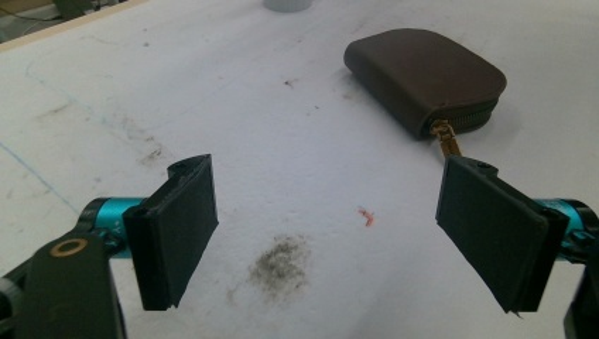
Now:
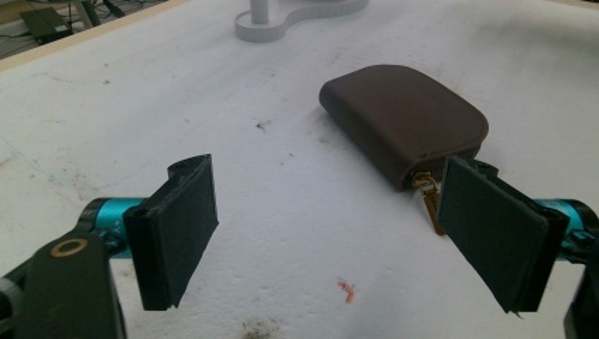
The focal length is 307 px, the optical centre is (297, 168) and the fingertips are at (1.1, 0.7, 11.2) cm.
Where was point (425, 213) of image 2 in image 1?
[442, 159]
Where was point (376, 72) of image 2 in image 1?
[398, 35]
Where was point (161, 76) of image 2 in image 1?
[196, 40]
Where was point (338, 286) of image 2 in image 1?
[358, 212]
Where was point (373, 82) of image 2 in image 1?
[395, 43]
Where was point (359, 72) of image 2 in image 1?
[381, 35]
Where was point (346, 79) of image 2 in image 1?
[369, 40]
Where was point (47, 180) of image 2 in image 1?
[100, 122]
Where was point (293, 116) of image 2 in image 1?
[318, 75]
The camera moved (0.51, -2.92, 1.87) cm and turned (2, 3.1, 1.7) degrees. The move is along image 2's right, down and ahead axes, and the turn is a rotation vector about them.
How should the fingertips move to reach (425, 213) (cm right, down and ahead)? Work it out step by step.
Match in image 1: (442, 159)
Lens distortion: small
Without the rotation = (442, 159) rotated by (-2, -3.1, -1.7) degrees = (422, 166)
Shift in y = 166 - 213 = -47 px
Pixels from centre = 166 - 168 = -2 px
Depth = (focal length * move down - pixels from centre * move ahead) / shift = (307 * (-2.92) - (-2) * 1.87) / (-47) = (-896.44 - (-3.74)) / (-47) = -892.7 / (-47) = 19.0 cm
Right of the camera = (x - centre x) * depth / focal length = (425 - 297) * 19.0 / 307 = 7.9 cm
Down from the camera = (y - centre y) * depth / focal length = (213 - 168) * 19.0 / 307 = 2.8 cm
From the fingertips = (right, down, depth) - fingertips = (7.9, 2.8, 19.0) - (1.1, 0.7, 11.2) = (6.8, 2.1, 7.8) cm
Is that point where the fingertips would close? no
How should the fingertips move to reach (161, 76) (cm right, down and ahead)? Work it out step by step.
Match in image 1: (196, 40)
Lens distortion: small
Without the rotation = (196, 40) rotated by (-2, -3.1, -1.7) degrees = (175, 53)
Shift in y = 53 - 76 = -23 px
Pixels from centre = 53 - 168 = -115 px
Depth = (focal length * move down - pixels from centre * move ahead) / shift = (307 * (-2.92) - (-115) * 1.87) / (-23) = (-896.44 - (-215.05)) / (-23) = -681.39 / (-23) = 29.6 cm
Right of the camera = (x - centre x) * depth / focal length = (161 - 297) * 29.6 / 307 = -13.1 cm
Down from the camera = (y - centre y) * depth / focal length = (76 - 168) * 29.6 / 307 = -8.9 cm
From the fingertips = (right, down, depth) - fingertips = (-13.1, -8.9, 29.6) - (1.1, 0.7, 11.2) = (-14.2, -9.6, 18.4) cm
Is that point where the fingertips would close? no
